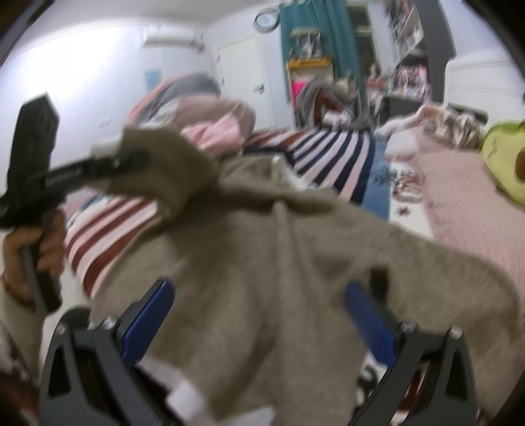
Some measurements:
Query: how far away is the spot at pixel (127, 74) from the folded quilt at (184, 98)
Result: 2061 millimeters
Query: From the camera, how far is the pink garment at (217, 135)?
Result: 491 millimeters
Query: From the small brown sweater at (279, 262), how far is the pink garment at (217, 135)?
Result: 397 millimeters
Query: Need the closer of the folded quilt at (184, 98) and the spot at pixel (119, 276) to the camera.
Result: the spot at pixel (119, 276)
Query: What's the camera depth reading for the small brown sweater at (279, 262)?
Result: 247 millimeters
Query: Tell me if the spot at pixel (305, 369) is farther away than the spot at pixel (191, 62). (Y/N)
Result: N
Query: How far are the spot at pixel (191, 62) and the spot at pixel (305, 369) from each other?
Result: 3646 millimeters
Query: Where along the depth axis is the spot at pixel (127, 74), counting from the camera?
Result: 1586 millimeters
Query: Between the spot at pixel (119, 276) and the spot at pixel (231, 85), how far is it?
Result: 3620 millimeters
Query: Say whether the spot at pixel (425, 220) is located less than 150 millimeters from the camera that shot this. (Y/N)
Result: N
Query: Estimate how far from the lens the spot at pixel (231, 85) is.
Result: 2914 millimeters
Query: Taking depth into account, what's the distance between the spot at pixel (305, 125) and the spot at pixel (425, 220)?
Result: 1868 millimeters
